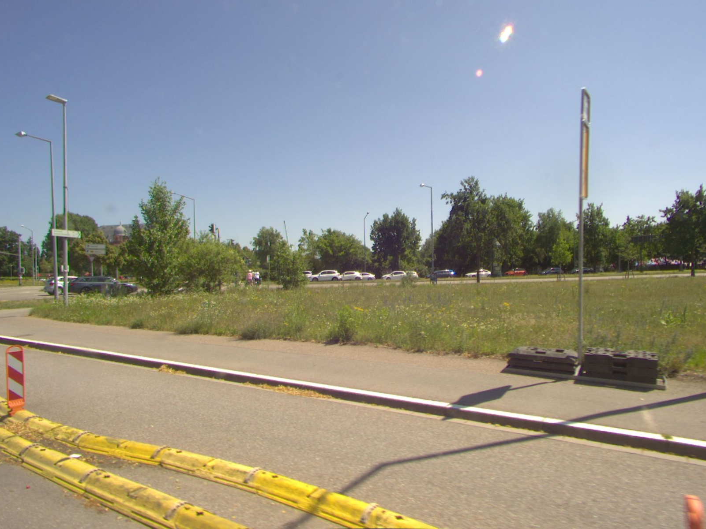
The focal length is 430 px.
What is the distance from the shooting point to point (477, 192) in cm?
4469

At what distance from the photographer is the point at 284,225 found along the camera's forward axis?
31580mm

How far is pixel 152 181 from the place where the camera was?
23.7 metres

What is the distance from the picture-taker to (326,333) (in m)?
8.99

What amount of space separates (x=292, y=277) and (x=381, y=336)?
2368cm

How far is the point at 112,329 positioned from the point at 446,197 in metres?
38.0

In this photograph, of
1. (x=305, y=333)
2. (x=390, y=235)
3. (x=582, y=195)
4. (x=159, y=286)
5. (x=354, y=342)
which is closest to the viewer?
(x=582, y=195)

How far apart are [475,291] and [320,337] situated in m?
20.9

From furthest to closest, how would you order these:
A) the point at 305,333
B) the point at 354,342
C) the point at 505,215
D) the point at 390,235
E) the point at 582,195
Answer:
the point at 390,235
the point at 505,215
the point at 305,333
the point at 354,342
the point at 582,195

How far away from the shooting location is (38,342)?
10303mm

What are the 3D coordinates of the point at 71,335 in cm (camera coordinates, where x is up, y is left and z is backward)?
(-167, 685, -1095)

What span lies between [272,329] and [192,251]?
657 inches

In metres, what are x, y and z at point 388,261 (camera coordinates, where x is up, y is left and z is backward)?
(0.51, -6.34, -75.97)

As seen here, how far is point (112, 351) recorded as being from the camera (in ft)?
28.4

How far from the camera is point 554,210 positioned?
75.6 metres

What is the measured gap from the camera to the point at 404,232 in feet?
218

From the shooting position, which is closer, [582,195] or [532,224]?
[582,195]

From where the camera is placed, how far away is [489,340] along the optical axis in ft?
23.5

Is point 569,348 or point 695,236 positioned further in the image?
point 695,236

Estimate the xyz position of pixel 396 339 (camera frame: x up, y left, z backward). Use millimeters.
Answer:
(-1341, -827, -8039)

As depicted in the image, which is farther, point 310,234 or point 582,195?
point 310,234

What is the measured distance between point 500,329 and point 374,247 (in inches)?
2441

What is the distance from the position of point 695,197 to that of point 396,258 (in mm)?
40958
